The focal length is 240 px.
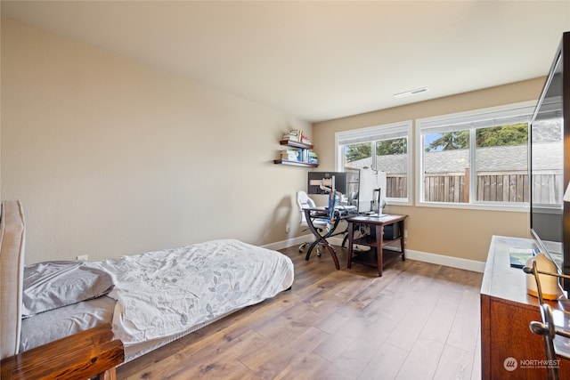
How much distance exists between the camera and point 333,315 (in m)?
2.07

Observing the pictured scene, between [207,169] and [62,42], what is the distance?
1.71 m

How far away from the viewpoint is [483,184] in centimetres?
319

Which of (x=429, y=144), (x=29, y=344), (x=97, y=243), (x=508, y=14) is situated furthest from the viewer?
(x=429, y=144)

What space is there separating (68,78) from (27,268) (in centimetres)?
157

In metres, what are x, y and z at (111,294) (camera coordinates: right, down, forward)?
(-1.11, 0.67, 1.56)

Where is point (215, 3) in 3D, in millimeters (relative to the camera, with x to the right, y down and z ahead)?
(-483, -1291, 1679)

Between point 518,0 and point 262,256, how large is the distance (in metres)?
2.73

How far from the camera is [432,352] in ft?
5.28

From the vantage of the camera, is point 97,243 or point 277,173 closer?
point 97,243

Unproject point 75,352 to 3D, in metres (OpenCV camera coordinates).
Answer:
(-0.73, 0.57, 0.85)

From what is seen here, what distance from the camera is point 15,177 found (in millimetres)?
1874

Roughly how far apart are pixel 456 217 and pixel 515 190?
69cm

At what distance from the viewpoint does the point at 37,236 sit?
1974 mm

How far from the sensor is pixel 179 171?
284cm

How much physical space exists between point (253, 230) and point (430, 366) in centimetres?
263

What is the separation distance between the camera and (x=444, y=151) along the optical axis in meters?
3.45

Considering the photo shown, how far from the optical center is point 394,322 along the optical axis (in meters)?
1.96

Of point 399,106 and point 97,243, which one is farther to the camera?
point 399,106

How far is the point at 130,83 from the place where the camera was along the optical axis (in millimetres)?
2459

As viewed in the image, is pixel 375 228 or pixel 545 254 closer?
pixel 545 254

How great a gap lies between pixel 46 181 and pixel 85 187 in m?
0.25

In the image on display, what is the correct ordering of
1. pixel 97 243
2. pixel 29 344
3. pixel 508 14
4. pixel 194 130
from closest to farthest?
pixel 29 344 → pixel 508 14 → pixel 97 243 → pixel 194 130
